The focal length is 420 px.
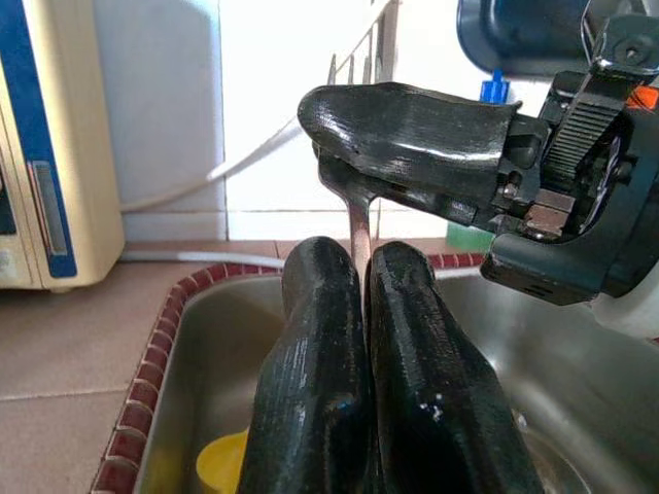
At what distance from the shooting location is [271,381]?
0.062m

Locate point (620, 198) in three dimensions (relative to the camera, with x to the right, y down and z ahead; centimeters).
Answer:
(7.1, -1.2, 10.3)

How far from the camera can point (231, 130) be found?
465 millimetres

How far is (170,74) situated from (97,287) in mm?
230

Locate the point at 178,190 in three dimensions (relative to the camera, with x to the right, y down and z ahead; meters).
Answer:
(-0.175, -0.062, 0.468)

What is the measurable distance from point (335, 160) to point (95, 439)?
0.643 feet

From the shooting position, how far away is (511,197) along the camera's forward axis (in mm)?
113

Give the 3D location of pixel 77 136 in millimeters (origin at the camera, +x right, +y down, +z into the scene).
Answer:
(-184, -79, 298)

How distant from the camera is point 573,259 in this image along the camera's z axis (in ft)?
0.352

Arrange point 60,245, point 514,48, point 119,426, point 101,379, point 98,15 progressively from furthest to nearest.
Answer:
point 514,48, point 98,15, point 60,245, point 101,379, point 119,426

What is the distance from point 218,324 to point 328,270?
343mm

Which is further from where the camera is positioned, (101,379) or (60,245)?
(60,245)

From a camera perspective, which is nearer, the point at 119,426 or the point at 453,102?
the point at 453,102

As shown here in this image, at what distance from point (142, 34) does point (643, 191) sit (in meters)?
0.462

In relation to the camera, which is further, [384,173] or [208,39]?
[208,39]

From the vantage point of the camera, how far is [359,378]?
2.38 inches

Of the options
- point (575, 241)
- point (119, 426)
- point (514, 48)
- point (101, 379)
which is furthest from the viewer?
point (514, 48)

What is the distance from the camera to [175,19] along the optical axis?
422 mm

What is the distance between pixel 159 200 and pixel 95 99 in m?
0.144

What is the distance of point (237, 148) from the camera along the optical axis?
0.472 meters

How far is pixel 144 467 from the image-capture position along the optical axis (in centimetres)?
21.2

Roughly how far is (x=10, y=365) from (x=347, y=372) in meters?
0.298

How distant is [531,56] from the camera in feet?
1.542
